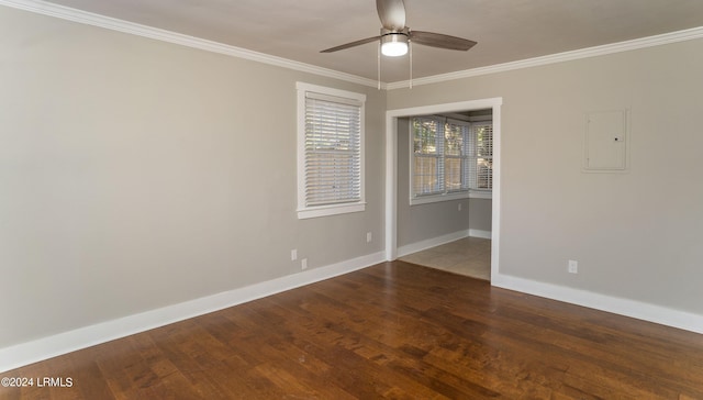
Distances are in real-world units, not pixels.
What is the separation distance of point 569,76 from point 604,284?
2.15m

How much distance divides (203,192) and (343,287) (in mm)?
1928

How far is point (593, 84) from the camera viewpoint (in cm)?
379

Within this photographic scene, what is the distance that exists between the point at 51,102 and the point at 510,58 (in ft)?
14.0

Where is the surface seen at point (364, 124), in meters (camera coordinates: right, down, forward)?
(0.18, -1.04, 5.24)

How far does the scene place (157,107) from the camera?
335 centimetres

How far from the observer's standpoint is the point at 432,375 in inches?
103

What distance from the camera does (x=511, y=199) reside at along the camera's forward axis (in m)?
4.43

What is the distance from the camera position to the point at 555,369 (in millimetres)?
2686

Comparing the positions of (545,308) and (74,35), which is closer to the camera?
(74,35)

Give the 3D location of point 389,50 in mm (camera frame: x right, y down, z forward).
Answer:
(223, -884, 2229)

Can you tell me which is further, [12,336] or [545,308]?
[545,308]

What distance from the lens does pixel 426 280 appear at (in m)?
4.75

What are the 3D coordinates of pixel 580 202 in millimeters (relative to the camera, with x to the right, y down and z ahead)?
(2383, 29, 3932)

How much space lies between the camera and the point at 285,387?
249 cm

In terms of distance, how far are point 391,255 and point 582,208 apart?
266 cm

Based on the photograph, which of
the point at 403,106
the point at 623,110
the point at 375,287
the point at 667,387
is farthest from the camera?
the point at 403,106

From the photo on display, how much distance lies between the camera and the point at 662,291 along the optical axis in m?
3.49

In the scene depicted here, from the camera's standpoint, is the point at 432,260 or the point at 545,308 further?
the point at 432,260

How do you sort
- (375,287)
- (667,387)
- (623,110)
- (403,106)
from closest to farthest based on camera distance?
1. (667,387)
2. (623,110)
3. (375,287)
4. (403,106)

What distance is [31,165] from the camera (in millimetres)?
2773

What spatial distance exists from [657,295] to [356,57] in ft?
12.3

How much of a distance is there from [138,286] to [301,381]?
1768 millimetres
